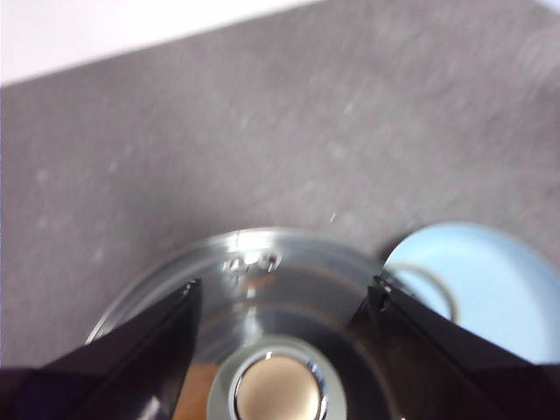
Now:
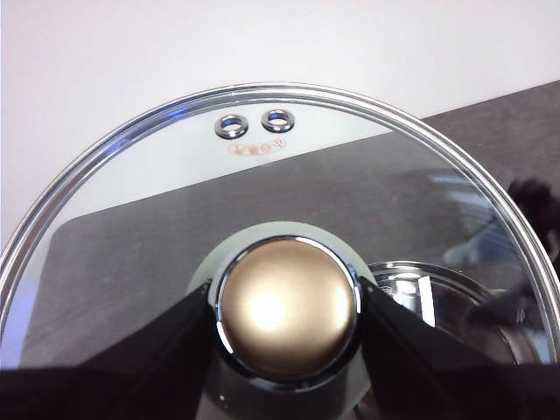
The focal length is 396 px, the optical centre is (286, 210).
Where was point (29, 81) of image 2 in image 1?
out of view
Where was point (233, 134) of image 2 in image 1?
moved
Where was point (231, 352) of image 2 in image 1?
moved
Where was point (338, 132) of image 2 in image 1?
[156, 19]
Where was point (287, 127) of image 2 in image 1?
moved
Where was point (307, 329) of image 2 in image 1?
moved
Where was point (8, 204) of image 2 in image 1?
out of view
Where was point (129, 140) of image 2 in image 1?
moved
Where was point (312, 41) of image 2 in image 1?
out of view
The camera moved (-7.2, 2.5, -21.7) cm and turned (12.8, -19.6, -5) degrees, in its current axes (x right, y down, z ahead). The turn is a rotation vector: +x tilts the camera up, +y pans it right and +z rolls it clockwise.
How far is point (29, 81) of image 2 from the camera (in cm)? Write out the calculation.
Match in image 1: out of view, so can't triangulate
Depth: about 70.6 cm
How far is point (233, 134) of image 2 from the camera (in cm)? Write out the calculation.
Match in image 1: it moved, so can't triangulate
Depth: about 21.9 cm
